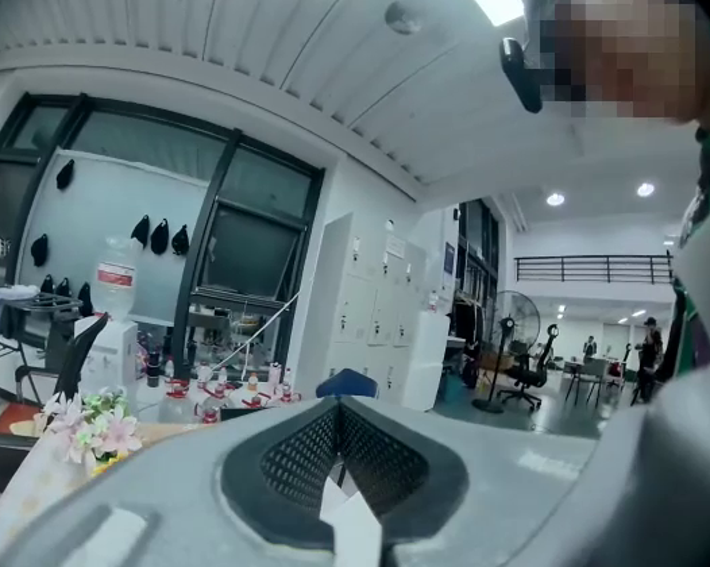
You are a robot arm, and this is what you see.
The point at (x=440, y=228) appears at a camera distance of 3.0m.
The straight-line distance between the point at (x=492, y=173) and the point at (x=433, y=367) is 2.1m.
The point at (x=285, y=146) lies at a distance from the point at (x=440, y=228) of about 2.4m.
The camera is separated from the point at (x=285, y=146) by 1.7m.
The point at (x=416, y=182) is at a depth of 2.4m.
Along the camera's viewing axis, the point at (x=235, y=204) is 1.5m out.
The point at (x=286, y=296) appears at a camera distance of 1.9m.
